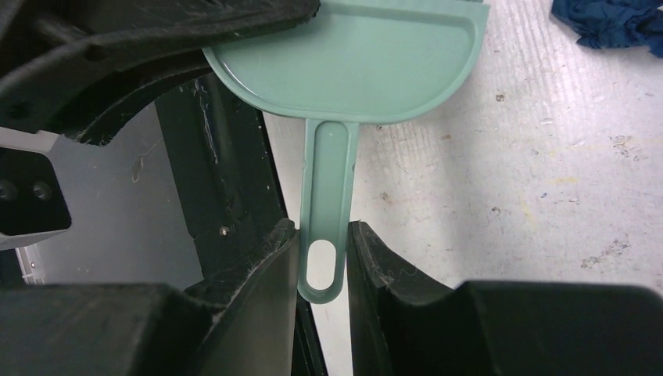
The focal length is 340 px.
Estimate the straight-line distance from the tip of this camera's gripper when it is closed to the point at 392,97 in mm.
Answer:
63

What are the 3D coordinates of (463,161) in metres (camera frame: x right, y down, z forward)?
(0.097, -0.018, 0.244)

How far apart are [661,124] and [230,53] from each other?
0.24m

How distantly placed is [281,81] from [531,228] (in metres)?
0.20

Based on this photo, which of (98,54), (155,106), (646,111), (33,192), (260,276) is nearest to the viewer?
(260,276)

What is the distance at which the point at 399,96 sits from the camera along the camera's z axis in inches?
5.42

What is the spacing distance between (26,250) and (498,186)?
2.393 feet

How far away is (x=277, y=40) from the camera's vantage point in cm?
13.5

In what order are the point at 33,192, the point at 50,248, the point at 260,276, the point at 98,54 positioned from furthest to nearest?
the point at 50,248, the point at 33,192, the point at 98,54, the point at 260,276

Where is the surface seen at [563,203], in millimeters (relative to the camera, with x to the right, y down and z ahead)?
(154, 10, 220)

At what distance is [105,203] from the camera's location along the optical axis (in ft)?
1.48

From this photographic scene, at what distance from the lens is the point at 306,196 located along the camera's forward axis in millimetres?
143

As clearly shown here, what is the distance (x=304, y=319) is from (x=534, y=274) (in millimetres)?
205

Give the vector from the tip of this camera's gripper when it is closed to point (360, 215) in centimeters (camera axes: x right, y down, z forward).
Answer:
(3.0, 0.6, 13.7)

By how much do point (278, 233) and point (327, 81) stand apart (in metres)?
0.06

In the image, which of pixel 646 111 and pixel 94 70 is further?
pixel 646 111

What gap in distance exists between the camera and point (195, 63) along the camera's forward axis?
0.471 ft

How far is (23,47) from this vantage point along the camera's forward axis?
0.11m

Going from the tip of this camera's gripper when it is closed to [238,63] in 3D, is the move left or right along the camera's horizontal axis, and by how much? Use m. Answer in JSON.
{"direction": "left", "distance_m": 0.033}

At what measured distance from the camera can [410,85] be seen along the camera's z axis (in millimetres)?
137

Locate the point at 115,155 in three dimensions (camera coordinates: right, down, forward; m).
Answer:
(-0.269, -0.040, 0.424)

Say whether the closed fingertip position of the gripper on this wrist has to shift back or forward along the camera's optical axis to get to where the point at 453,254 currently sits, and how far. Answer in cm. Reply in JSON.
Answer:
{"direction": "forward", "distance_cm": 10.8}

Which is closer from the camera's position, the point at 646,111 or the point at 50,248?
the point at 646,111

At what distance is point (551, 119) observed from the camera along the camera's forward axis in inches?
8.52

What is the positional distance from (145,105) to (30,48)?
50 mm

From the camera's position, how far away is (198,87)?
34.3 cm

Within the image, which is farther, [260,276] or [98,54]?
[98,54]
